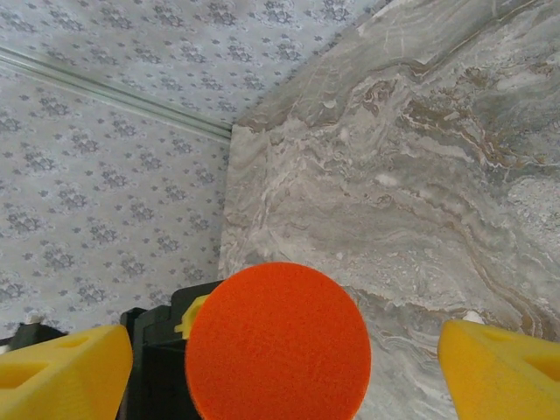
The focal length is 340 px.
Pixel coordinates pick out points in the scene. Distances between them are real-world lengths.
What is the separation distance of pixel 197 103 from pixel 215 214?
0.852 ft

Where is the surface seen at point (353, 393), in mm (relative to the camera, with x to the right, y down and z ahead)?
(19, 47, 87)

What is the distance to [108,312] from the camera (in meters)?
0.652

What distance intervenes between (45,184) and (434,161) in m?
0.658

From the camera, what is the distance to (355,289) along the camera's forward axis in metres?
0.414

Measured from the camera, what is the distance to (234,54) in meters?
0.612

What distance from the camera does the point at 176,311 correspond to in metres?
0.166

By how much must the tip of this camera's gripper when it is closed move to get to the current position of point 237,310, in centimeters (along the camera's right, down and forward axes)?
(-1.3, -0.8, 0.1)

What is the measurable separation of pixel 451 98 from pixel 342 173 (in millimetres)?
163

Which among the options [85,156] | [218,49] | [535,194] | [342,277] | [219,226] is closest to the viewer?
[535,194]

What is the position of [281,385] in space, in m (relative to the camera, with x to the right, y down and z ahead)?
(0.000, 0.044, 0.086)

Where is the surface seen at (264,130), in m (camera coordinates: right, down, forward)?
(-0.033, -0.159, 0.683)

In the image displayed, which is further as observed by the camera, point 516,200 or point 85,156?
point 85,156

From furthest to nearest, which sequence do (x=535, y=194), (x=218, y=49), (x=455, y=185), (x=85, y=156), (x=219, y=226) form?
(x=219, y=226)
(x=85, y=156)
(x=218, y=49)
(x=455, y=185)
(x=535, y=194)

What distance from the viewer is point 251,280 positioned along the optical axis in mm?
98

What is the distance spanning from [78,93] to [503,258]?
30.58 inches

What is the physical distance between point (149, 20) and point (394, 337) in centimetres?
58.2

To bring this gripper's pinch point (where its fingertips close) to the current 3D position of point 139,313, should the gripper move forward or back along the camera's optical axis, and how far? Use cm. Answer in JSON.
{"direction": "forward", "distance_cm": 9.1}

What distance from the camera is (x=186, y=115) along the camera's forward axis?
802mm

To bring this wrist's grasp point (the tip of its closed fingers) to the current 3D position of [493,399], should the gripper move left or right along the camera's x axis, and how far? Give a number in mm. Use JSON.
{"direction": "right", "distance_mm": 44}

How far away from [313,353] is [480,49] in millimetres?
374

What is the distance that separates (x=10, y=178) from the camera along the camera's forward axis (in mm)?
600

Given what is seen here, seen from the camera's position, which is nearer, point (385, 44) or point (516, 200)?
point (516, 200)

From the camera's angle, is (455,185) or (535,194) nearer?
(535,194)

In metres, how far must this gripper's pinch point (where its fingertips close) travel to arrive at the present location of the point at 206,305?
0.024

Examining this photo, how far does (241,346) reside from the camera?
0.090 meters

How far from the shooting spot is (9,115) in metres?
0.616
